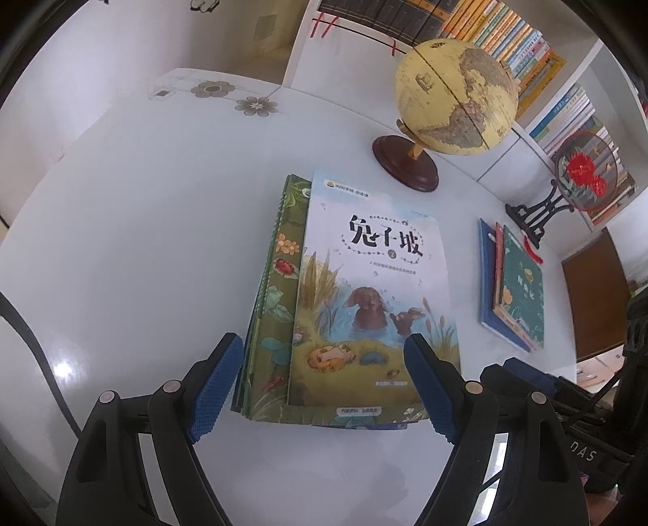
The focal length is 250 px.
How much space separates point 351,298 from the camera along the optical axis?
205mm

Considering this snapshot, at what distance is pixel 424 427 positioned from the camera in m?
0.215

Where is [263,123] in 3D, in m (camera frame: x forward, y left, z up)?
(0.342, 0.094, 0.234)

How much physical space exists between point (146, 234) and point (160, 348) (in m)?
0.121

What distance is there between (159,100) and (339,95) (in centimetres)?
35.8

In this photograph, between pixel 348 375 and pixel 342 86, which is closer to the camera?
pixel 348 375

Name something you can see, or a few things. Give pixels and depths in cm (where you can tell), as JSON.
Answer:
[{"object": "globe", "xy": [453, 96], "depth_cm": 21.0}, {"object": "white table", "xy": [141, 242], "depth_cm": 20.9}, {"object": "black stand", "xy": [535, 216]}]

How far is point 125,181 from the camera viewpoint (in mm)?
228

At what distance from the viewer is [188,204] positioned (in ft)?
0.800

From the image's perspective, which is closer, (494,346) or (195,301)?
(195,301)

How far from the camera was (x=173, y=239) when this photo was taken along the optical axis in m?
0.222

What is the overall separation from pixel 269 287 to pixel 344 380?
0.091m

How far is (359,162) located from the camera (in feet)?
1.192

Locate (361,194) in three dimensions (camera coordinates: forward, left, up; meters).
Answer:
(0.263, -0.044, 0.083)

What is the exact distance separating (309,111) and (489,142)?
12.31 inches

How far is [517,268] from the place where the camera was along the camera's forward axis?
0.379 meters

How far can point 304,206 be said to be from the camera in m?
0.230

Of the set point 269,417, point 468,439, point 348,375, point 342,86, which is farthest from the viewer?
point 342,86
